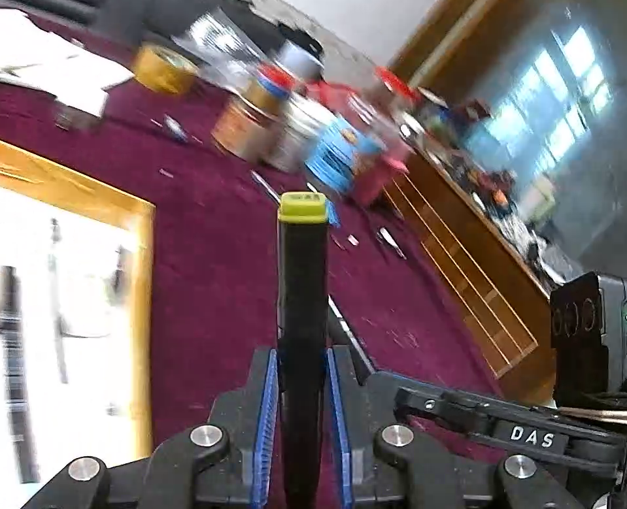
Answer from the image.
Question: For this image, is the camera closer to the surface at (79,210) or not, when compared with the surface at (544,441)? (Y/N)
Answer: N

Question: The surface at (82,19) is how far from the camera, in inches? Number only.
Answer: 42.2

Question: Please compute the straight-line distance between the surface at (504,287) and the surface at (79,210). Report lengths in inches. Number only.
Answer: 43.7

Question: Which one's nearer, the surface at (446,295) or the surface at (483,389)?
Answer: surface at (483,389)

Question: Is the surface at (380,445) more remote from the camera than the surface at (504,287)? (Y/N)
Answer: N

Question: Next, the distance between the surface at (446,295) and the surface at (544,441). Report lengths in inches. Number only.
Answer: 21.2

